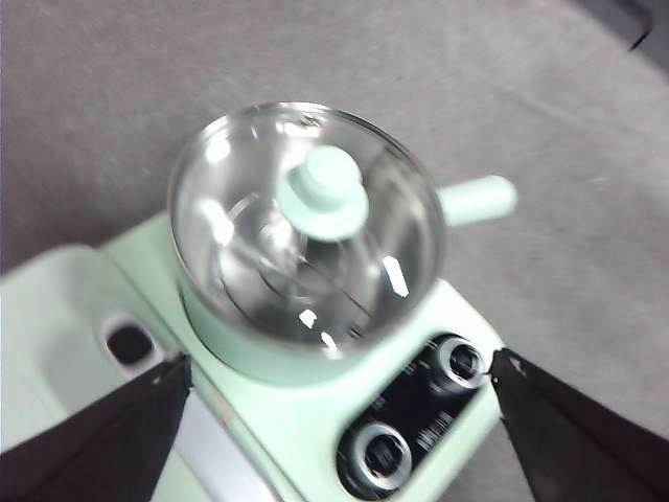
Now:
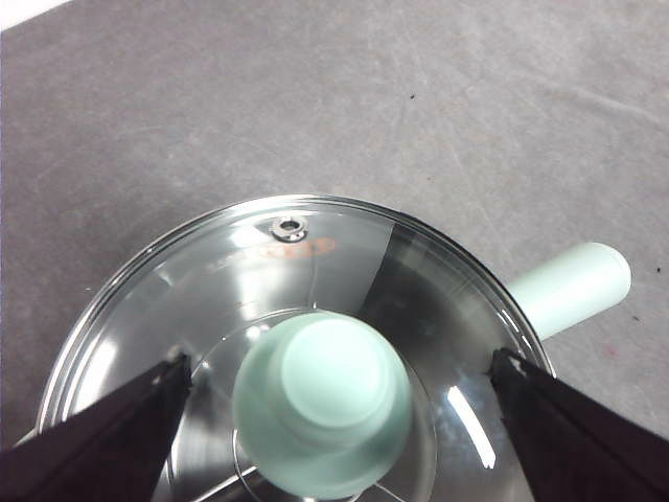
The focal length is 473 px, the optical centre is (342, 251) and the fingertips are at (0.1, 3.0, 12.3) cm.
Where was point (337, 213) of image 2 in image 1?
[336, 121]
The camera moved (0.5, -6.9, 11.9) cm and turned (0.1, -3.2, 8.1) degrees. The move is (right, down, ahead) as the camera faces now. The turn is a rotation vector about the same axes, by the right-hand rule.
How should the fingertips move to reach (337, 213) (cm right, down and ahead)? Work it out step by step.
Match in image 1: (336, 121)
Lens distortion: small
With the camera's turn undone = (336, 121) rotated by (-0.1, 3.2, -8.1) degrees = (344, 122)
Shift in y = 122 - 213 = -91 px
Pixels from centre = 122 - 251 = -129 px
Depth = (focal length * move down - pixels from centre * move ahead) / shift = (473 * (-6.9) - (-129) * 11.9) / (-91) = (-3263.7 - (-1535.1)) / (-91) = -1728.6 / (-91) = 19.0 cm
Right of the camera = (x - centre x) * depth / focal length = (337 - 342) * 19.0 / 473 = -0.2 cm
Down from the camera = (y - centre y) * depth / focal length = (213 - 251) * 19.0 / 473 = -1.5 cm
From the fingertips = (right, down, depth) - fingertips = (-0.2, -1.5, 19.0) - (0.1, 3.0, 12.3) = (-0.3, -4.5, 6.7) cm
Between the fingers? no
